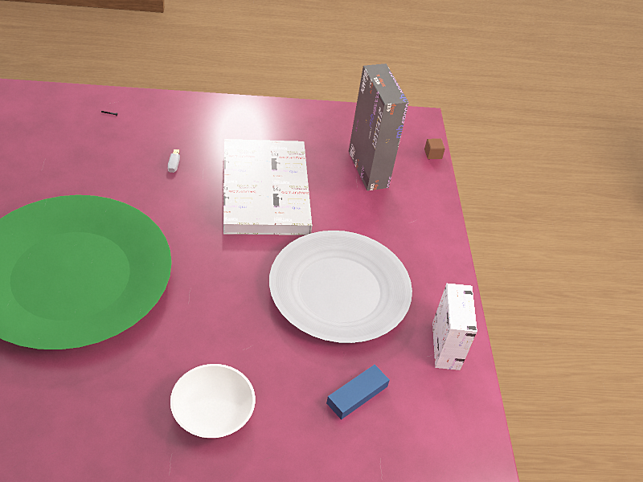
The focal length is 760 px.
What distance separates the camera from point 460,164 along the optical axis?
2.457 meters

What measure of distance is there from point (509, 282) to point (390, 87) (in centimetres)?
118.7

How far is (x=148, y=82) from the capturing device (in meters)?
2.574

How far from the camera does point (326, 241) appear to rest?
1.080 meters

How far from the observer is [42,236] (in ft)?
3.418

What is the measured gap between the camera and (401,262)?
1063mm

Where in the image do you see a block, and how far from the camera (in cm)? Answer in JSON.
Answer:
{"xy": [434, 149], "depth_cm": 122.6}

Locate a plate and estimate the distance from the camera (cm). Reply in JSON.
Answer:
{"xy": [78, 271], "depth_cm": 101.0}

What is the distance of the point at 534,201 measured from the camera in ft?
7.792

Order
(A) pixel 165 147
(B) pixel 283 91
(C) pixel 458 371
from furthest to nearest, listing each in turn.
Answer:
(B) pixel 283 91 > (A) pixel 165 147 > (C) pixel 458 371

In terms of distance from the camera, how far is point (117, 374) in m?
0.917

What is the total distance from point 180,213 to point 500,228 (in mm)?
1385

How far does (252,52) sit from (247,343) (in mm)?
1967

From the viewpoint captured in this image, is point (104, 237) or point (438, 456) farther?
point (104, 237)

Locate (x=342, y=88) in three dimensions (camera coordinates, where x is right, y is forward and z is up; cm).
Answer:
(7.4, 266.3, 53.1)

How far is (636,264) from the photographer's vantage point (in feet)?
7.335

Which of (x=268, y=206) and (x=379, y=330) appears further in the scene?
(x=268, y=206)

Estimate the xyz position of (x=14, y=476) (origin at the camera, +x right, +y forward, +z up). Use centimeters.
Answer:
(-32.9, 82.0, -25.3)

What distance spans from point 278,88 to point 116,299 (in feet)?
5.736
